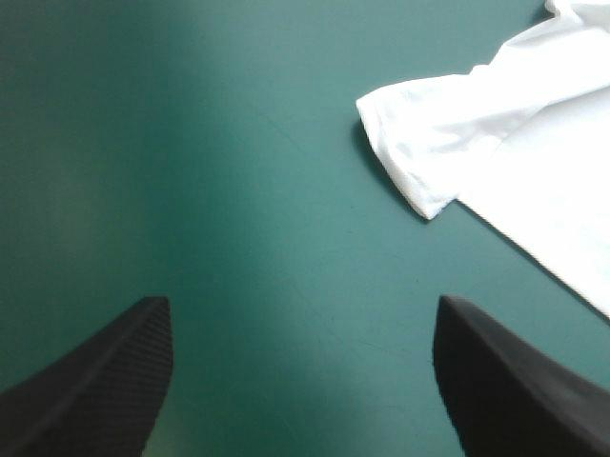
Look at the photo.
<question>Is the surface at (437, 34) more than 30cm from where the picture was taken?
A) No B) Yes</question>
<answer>B</answer>
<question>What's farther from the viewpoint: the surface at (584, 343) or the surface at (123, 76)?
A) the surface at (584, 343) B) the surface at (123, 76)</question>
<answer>B</answer>
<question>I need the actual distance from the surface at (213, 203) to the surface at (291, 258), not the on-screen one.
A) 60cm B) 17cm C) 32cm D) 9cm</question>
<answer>D</answer>
